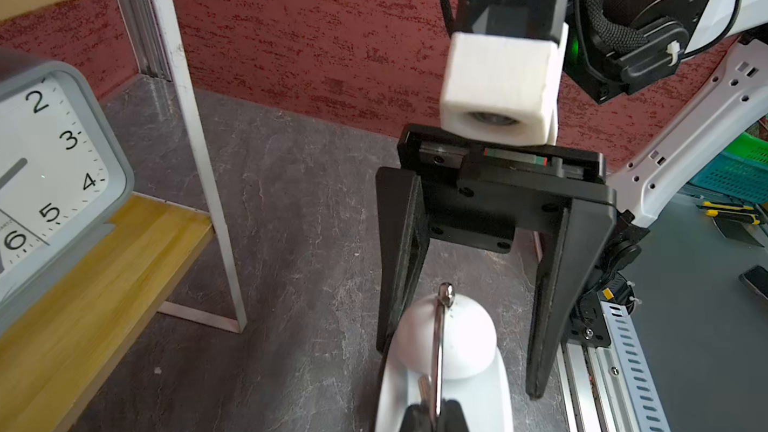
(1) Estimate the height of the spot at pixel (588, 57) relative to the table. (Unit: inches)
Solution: 13.0
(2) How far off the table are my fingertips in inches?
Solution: 11.6
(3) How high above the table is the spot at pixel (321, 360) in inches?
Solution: 0.0
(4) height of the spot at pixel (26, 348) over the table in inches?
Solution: 6.4
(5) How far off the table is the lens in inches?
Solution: 15.6
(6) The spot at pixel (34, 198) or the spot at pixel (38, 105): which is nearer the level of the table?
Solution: spot at pixel (34, 198)
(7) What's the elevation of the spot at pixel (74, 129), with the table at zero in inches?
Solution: 8.7
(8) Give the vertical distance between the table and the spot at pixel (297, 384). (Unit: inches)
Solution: 0.0
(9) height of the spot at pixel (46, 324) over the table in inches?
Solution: 6.3
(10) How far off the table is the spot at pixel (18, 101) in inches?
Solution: 9.8
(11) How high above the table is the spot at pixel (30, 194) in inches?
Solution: 8.1
